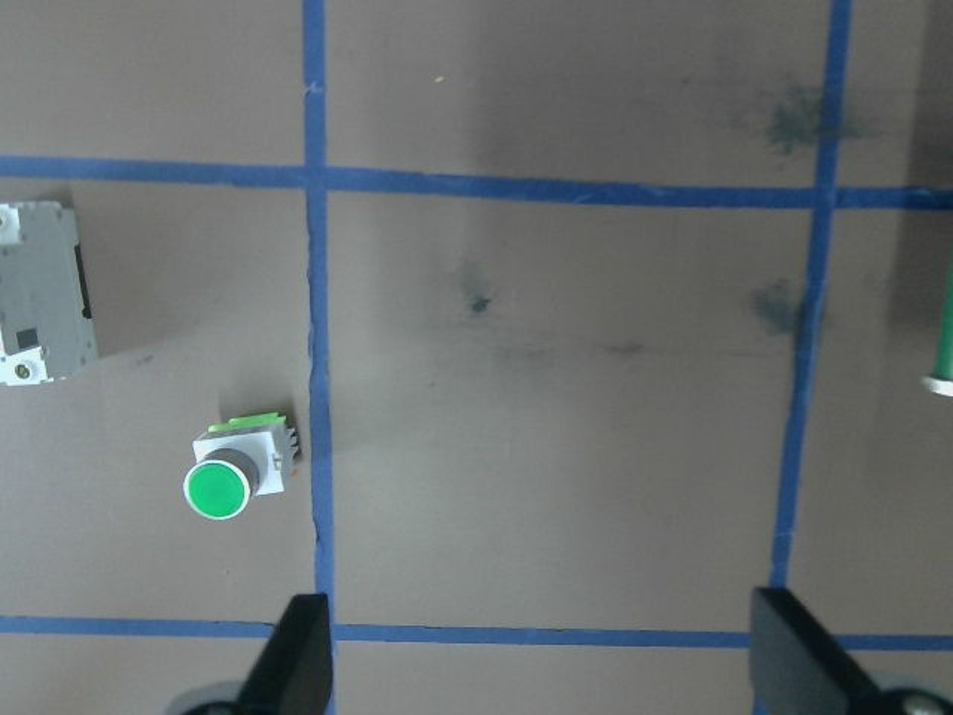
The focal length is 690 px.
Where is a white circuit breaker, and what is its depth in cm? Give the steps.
Location: (48, 338)
Endpoints: (49, 201), (49, 380)
Span in pixels = 380 − 201 = 179 px
True span ≈ 8.0 cm
Depth = focal length × true span / span in pixels = 690 × 8.0 / 179 = 30.8 cm
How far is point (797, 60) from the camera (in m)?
0.32
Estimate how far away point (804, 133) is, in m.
0.32
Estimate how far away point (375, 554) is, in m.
0.36
